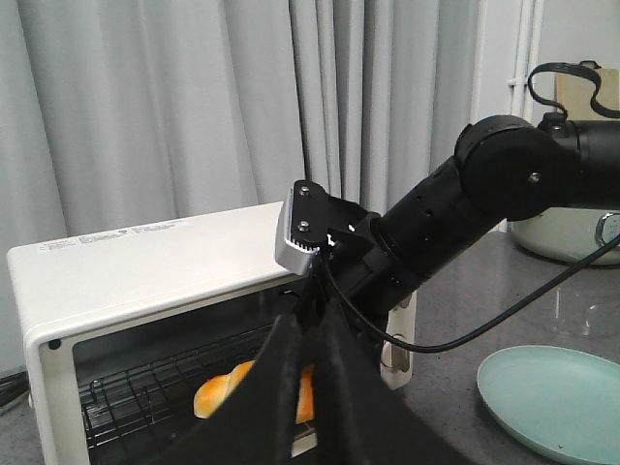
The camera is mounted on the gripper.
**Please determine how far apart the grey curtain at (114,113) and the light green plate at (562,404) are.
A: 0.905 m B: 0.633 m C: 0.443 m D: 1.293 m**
B

